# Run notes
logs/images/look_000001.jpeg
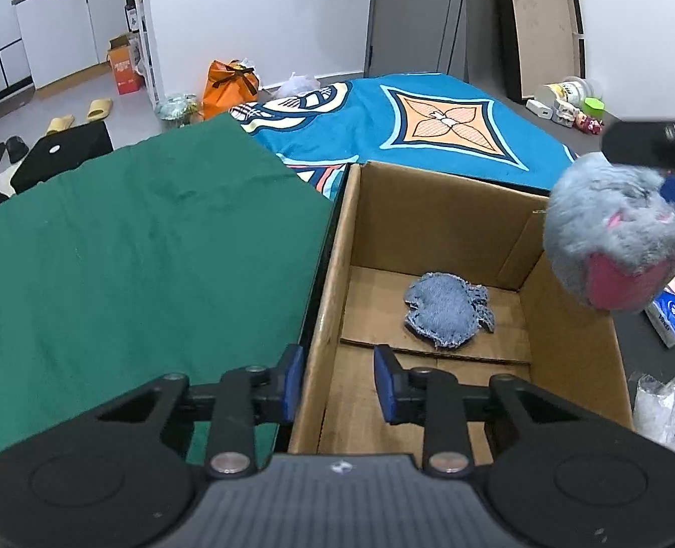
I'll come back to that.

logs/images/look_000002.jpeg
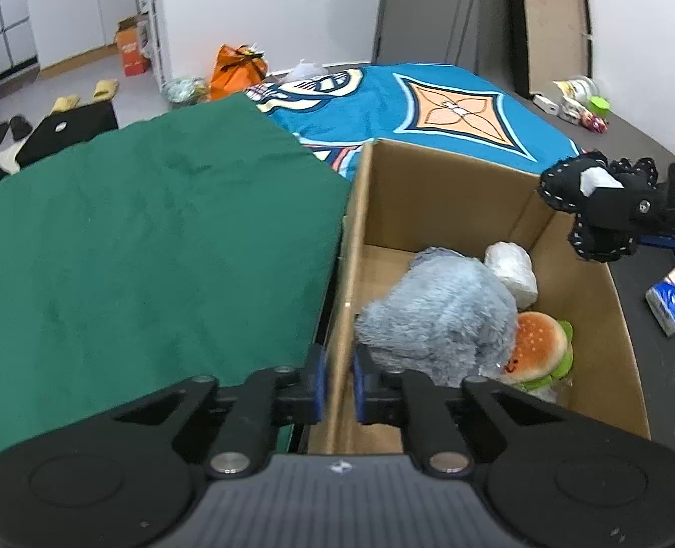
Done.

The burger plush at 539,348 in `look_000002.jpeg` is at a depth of 20 cm.
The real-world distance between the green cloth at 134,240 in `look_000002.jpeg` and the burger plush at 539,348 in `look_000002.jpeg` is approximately 33 cm.
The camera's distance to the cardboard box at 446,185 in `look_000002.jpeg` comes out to 24 cm.
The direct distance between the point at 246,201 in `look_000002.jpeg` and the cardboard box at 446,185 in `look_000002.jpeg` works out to 18 cm.
